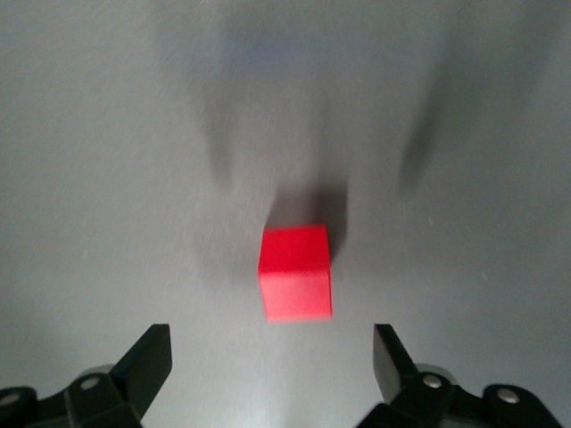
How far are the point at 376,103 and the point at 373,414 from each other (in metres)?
0.130

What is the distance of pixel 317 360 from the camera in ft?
0.889

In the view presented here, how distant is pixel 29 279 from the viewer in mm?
228

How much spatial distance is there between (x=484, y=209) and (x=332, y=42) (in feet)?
0.407

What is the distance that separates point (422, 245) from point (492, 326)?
3.89 inches

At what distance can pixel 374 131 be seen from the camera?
169 mm

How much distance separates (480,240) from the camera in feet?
0.671

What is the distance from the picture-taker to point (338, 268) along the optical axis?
219mm

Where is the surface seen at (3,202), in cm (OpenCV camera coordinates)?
(-16.2, -0.7, 19.5)

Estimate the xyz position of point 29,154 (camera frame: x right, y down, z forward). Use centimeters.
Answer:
(-13.5, -3.2, 17.8)

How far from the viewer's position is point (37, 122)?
169 mm

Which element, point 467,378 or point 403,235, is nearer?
point 403,235

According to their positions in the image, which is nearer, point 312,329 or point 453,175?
point 453,175

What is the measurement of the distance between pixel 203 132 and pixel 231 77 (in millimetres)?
31

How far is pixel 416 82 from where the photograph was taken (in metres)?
0.156

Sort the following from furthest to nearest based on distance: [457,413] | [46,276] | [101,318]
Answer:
[101,318] → [46,276] → [457,413]

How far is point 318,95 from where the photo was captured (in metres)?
0.160

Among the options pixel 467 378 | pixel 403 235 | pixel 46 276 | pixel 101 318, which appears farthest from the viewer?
pixel 467 378

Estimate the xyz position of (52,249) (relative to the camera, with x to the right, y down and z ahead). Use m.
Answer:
(-0.147, 0.021, 0.214)

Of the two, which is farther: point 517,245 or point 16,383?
point 16,383

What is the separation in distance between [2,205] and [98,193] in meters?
0.059

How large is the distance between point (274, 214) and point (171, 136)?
0.068 meters

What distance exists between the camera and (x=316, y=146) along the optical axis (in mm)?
174
